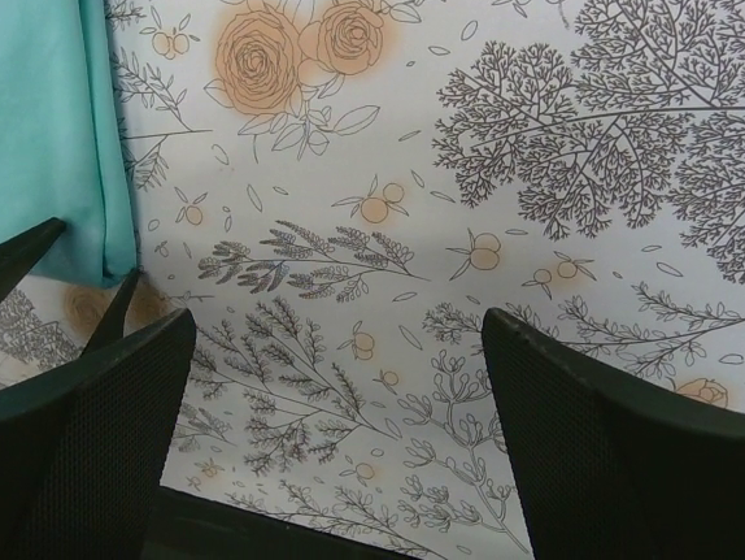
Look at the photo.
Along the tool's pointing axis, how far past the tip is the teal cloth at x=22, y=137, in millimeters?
109 millimeters.
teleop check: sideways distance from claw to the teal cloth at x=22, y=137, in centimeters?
Left by 14.6 centimeters.
